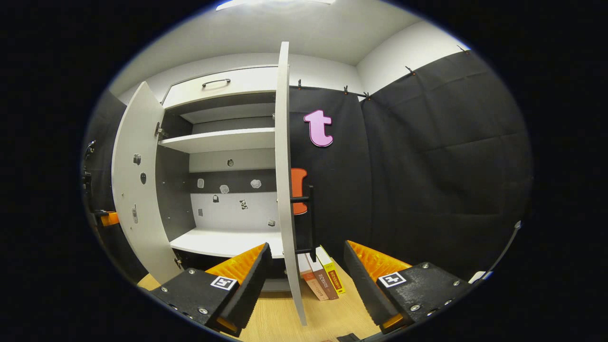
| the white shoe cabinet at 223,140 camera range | 44.2 centimetres |
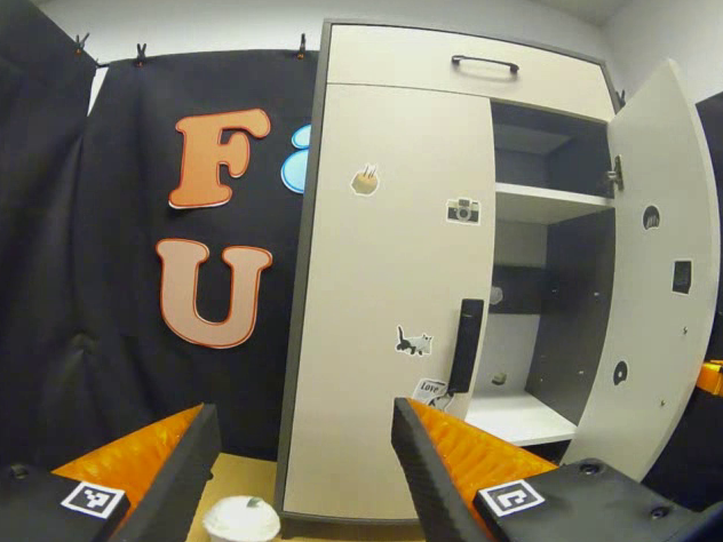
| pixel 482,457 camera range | 10.4 centimetres |
